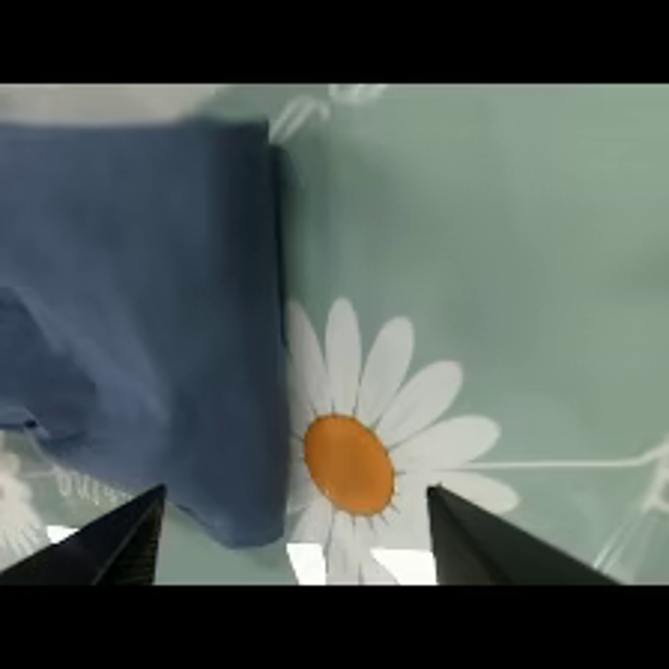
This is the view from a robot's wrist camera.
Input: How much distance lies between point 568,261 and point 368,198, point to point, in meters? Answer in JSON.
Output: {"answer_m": 0.062}
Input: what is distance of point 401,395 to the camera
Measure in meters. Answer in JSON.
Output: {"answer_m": 0.224}
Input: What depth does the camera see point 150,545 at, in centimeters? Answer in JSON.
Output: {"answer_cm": 17.9}
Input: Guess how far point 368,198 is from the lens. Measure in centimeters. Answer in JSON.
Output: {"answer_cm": 20.8}
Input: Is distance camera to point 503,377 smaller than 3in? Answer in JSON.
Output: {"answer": false}
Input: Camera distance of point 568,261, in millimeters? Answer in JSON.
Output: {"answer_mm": 176}
